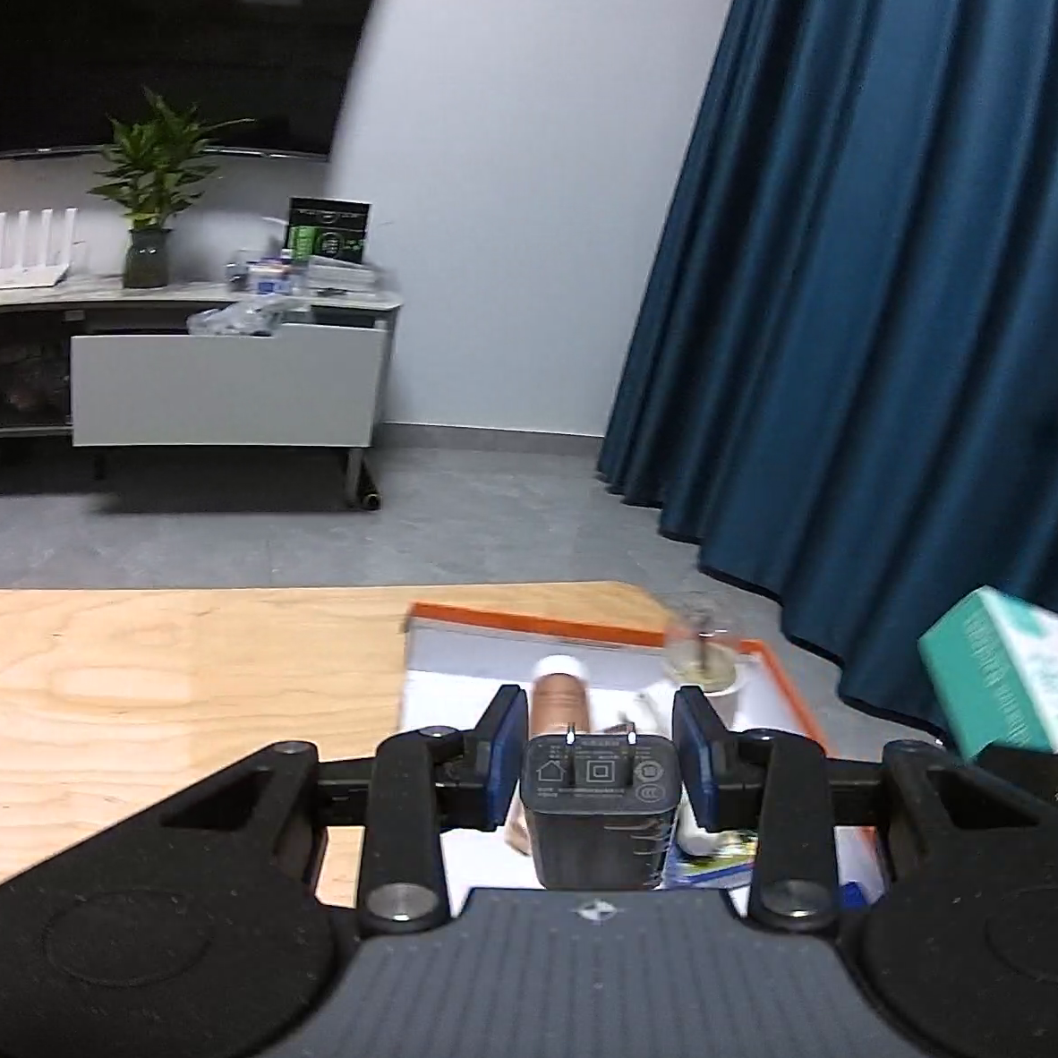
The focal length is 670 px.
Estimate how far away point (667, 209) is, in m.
1.72
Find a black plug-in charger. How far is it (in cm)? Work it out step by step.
Location: (601, 821)
Edge pixels: (525, 810), (677, 806)
Span in the image = √((677 − 525)² + (810 − 806)²) = 152 px
True span ≈ 2.7 cm
Distance from the camera = focal length × true span ÷ span in the image = 670 × 2.7 ÷ 152 = 11.9 cm
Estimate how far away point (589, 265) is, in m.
1.73
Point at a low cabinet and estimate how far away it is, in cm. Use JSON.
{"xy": [229, 387], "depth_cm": 106.3}
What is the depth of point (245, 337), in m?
1.03
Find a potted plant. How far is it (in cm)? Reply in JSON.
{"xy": [149, 199], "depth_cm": 97.3}
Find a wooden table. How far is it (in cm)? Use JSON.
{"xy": [113, 700], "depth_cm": 30.0}
